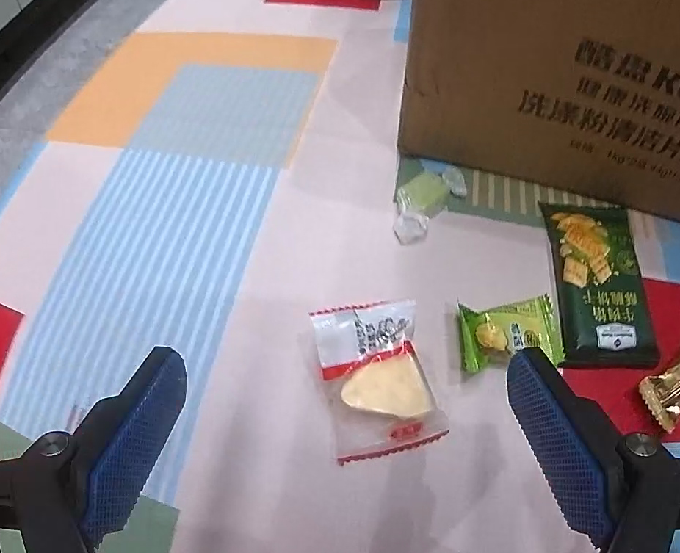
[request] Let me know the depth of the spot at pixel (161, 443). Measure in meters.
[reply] 0.097
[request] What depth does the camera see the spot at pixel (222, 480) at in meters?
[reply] 0.157
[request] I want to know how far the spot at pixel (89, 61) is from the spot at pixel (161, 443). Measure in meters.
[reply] 1.223
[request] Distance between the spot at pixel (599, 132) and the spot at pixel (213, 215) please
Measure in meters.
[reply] 0.191
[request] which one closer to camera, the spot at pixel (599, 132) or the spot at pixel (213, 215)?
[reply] spot at pixel (599, 132)
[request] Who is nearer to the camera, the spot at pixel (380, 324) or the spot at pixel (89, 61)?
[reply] spot at pixel (380, 324)
